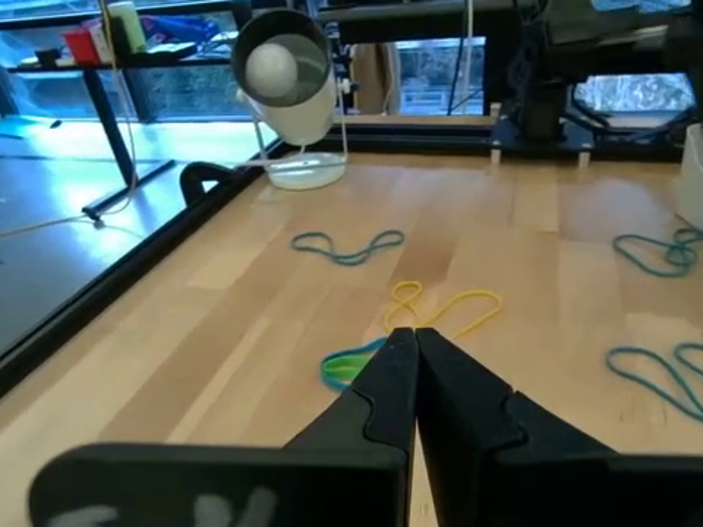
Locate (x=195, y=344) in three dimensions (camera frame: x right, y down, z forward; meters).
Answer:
(-0.123, 0.064, 0.375)

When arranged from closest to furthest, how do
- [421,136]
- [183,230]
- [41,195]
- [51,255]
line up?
1. [183,230]
2. [421,136]
3. [51,255]
4. [41,195]

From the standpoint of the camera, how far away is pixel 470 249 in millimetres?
452

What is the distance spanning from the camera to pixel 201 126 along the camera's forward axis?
3862 mm

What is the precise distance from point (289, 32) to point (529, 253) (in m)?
0.343

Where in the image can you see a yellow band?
[447,309]

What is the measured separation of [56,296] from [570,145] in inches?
85.74

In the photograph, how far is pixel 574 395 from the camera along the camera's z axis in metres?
0.295

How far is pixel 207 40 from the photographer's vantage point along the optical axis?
2332 mm

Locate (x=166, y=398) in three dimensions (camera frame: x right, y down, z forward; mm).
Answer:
(-129, 94, 329)

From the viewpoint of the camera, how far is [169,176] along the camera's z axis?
10.647ft

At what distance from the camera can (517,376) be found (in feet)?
1.031

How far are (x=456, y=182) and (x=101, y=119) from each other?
284.1 cm

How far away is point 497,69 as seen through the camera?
919 millimetres

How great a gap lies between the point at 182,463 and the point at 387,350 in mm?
60

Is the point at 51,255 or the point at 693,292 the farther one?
the point at 51,255

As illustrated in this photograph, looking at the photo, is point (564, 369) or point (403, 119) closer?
point (564, 369)

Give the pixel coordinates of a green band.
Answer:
(349, 363)

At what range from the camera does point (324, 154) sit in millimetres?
667
